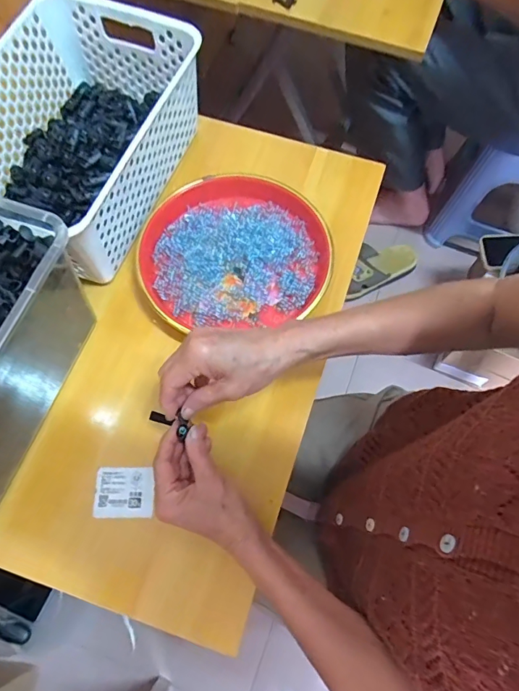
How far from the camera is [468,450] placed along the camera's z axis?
0.883 ft

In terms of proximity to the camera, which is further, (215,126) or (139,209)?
(215,126)

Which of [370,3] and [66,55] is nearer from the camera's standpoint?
[66,55]

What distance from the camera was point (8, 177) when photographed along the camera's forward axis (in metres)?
0.546

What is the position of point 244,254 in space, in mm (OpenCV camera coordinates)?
(-17, -104, 515)

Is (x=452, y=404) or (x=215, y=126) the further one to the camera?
(x=215, y=126)

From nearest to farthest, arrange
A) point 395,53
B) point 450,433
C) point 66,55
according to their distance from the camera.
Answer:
point 450,433, point 66,55, point 395,53

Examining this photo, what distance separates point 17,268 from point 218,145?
349mm

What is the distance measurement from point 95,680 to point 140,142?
89.9 centimetres

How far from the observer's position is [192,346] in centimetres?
34.4

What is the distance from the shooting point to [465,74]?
779 millimetres

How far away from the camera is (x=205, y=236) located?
522 millimetres

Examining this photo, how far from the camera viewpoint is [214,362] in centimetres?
34.5

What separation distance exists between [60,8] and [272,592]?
26.75 inches

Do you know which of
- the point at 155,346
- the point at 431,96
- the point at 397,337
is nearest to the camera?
the point at 397,337

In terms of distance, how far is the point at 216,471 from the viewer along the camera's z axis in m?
0.378

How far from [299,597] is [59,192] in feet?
1.659

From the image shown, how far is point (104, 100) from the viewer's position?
24.06 inches

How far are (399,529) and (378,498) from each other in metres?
0.053

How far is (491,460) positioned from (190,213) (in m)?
0.435

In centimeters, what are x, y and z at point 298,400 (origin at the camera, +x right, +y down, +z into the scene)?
(4.3, 6.3, 45.7)

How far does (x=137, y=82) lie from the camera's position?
1.971 ft

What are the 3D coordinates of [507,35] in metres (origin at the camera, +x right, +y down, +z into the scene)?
(0.428, -0.524, 0.774)
